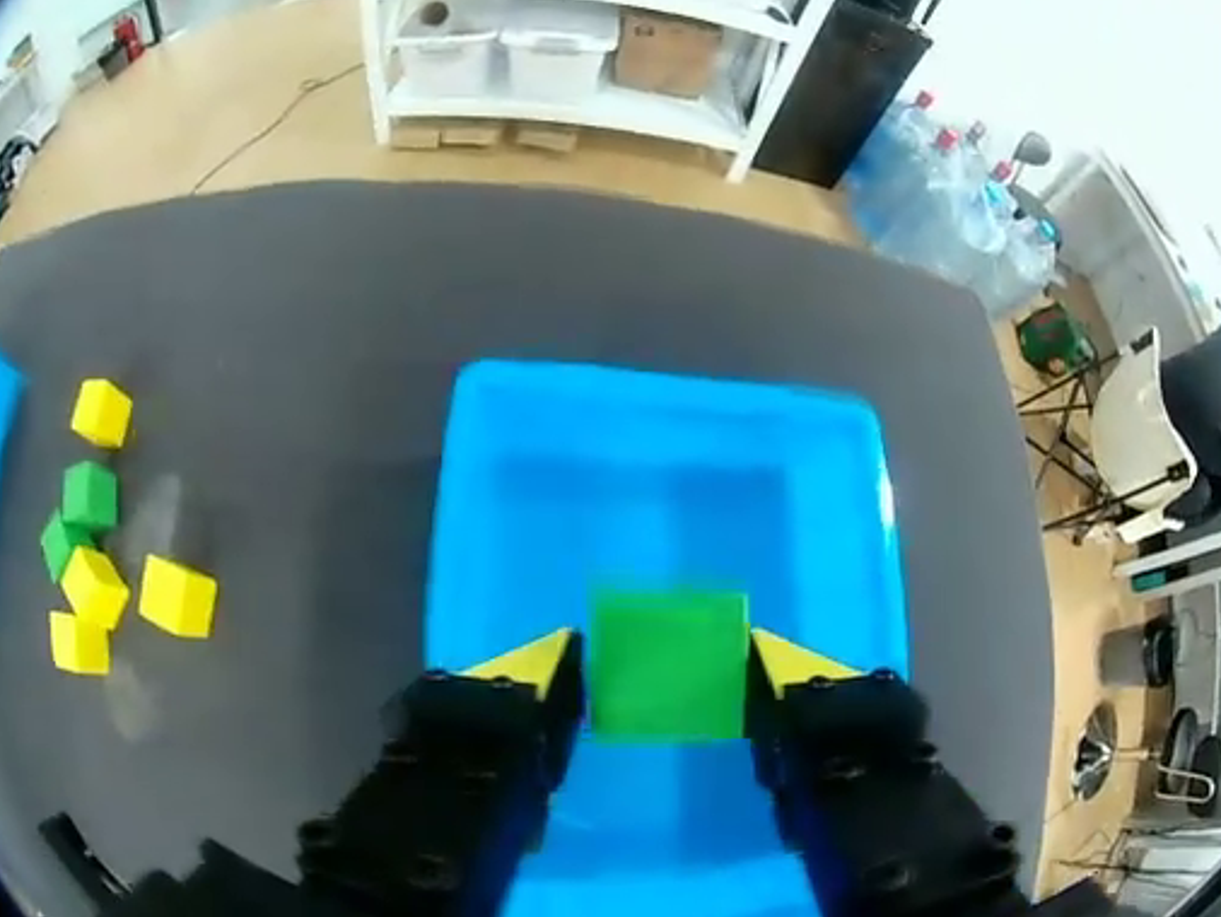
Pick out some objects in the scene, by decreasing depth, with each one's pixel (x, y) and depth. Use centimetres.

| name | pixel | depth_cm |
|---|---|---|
| clear plastic water bottle | [920, 230] | 126.4 |
| clear plastic water bottle | [903, 136] | 122.9 |
| cardboard box | [679, 56] | 114.2 |
| clear plastic water bottle | [980, 228] | 111.4 |
| white storage bin | [553, 54] | 99.0 |

